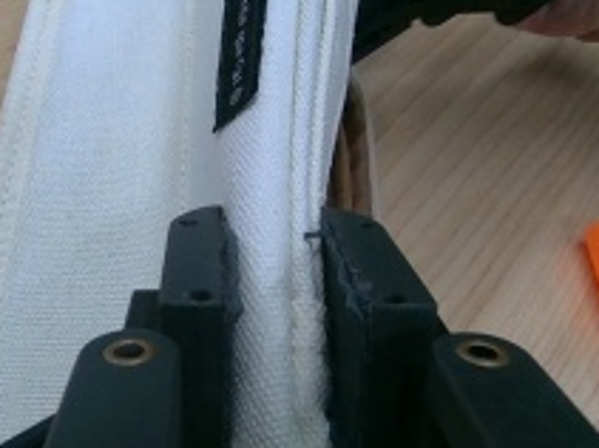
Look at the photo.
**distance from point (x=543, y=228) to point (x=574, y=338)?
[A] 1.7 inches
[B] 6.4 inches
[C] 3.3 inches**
A

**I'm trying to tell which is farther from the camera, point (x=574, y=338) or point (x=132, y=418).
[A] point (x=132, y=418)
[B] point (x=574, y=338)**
B

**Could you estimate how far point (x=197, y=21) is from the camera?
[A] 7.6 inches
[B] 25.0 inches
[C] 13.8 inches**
A

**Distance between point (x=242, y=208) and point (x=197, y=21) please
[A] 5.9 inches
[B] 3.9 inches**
B

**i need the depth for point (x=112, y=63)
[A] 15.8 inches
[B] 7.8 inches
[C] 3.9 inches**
B

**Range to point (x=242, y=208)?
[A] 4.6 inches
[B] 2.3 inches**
A

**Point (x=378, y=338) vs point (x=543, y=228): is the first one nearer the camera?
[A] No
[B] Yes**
B

